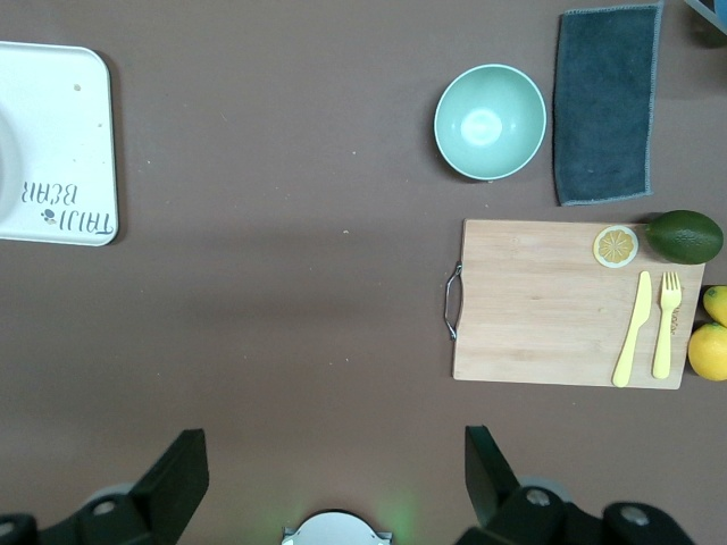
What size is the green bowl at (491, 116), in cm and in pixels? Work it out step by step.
Real size ≈ 13.3 cm
Edges: (449, 162), (531, 81)
Apparent size = √((531 − 449)² + (162 − 81)²) = 115 px
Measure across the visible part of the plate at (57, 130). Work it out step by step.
Real size ≈ 26.7 cm
Edges: (59, 45), (59, 242)
Apparent size = 242 − 45 = 197 px
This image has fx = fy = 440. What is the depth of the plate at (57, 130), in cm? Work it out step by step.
Depth = focal length × real size / apparent size = 440 × 26.7 / 197 = 59.6 cm
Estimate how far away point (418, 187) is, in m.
0.601
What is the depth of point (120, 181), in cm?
61.8
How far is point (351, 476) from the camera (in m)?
0.708
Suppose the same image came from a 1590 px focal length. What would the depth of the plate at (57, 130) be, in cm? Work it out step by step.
Depth = focal length × real size / apparent size = 1590 × 26.7 / 197 = 215.5 cm
